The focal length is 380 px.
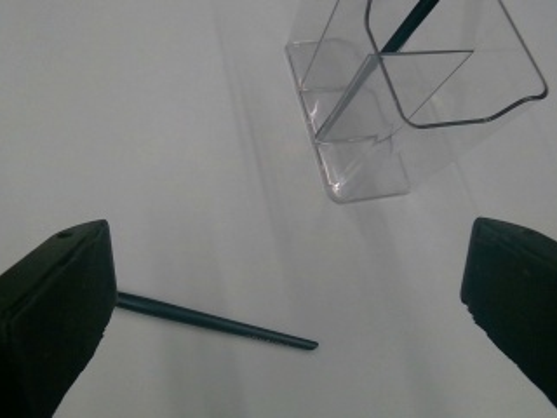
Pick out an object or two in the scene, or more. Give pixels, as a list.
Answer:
- holder (399, 96)

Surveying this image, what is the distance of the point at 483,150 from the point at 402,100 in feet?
0.337

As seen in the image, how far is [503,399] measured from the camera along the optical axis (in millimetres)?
220

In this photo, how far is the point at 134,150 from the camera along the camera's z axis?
218mm

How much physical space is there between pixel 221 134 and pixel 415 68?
11.5 centimetres

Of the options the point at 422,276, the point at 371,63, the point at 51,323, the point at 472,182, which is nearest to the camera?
the point at 51,323

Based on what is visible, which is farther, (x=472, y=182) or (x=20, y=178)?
(x=472, y=182)

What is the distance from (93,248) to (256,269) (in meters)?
0.138

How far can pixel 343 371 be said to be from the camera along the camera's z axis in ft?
0.666

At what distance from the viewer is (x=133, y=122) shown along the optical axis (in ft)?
0.736

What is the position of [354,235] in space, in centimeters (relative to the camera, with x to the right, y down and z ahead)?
(4.5, 1.6, 23.3)

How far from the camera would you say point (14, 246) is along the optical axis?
0.184m

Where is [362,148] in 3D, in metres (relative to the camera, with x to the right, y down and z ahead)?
(0.041, -0.030, 0.190)

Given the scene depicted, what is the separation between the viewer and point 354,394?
0.200 metres

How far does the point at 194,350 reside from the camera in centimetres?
18.8

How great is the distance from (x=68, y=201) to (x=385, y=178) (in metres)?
0.175

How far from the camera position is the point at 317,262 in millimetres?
221

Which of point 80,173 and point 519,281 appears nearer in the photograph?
point 519,281
